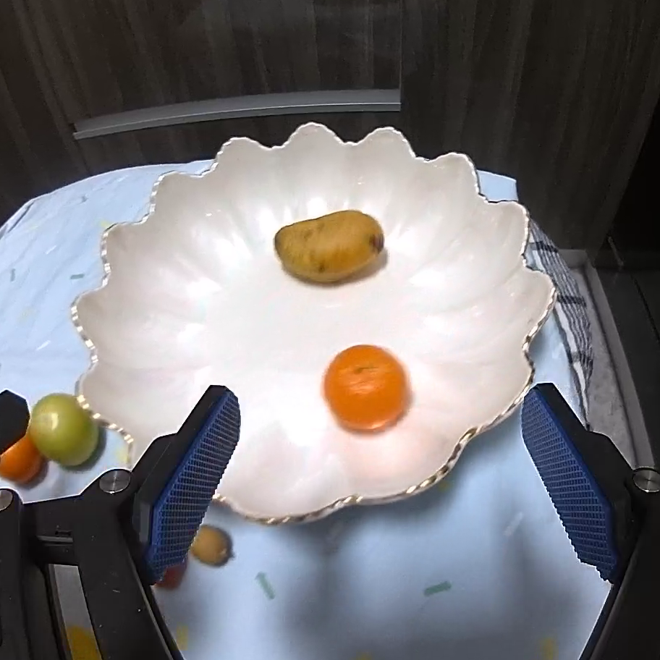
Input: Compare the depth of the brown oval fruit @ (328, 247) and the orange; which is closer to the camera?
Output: the orange
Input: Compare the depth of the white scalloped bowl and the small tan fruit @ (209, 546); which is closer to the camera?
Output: the small tan fruit
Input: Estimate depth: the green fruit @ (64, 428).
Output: approx. 0.206 metres
